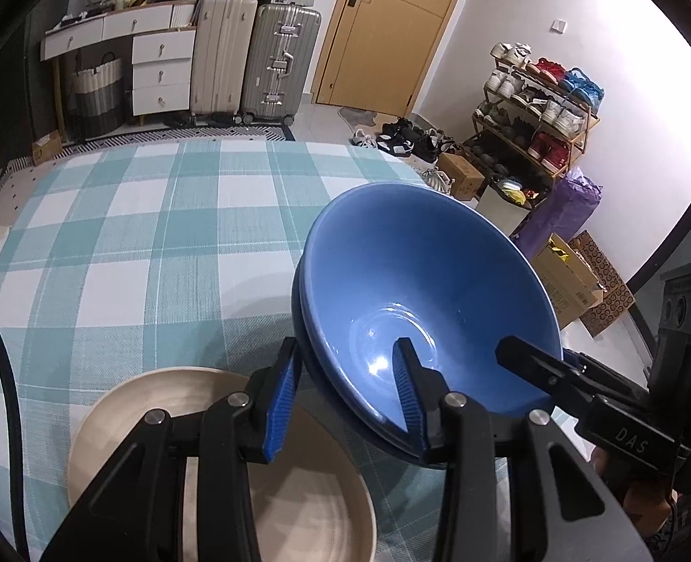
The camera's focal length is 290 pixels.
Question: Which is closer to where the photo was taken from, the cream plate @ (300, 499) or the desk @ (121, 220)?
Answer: The cream plate is the nearer one.

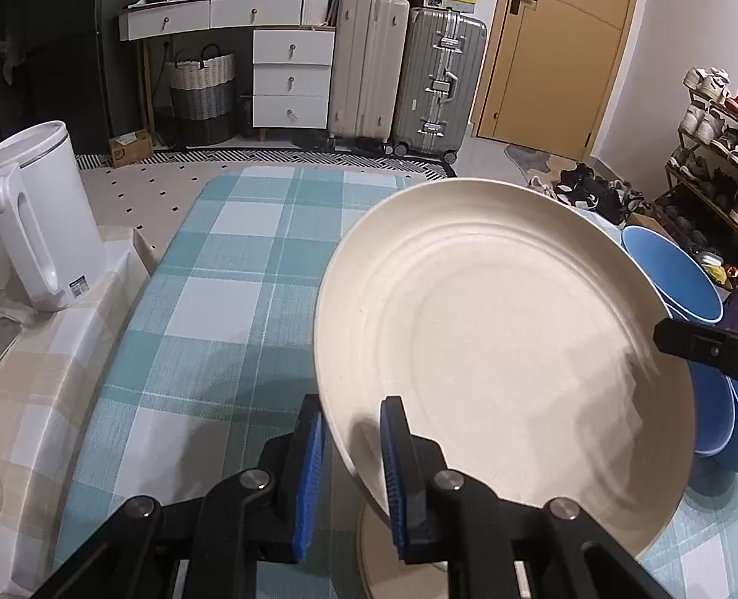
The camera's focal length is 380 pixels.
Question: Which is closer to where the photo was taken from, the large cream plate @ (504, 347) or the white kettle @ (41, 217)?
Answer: The large cream plate is the nearer one.

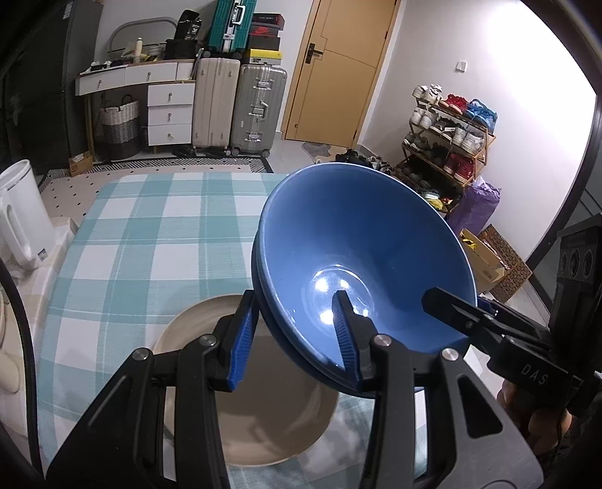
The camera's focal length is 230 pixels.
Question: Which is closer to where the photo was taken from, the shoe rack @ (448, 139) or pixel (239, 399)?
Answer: Pixel (239, 399) is the nearer one.

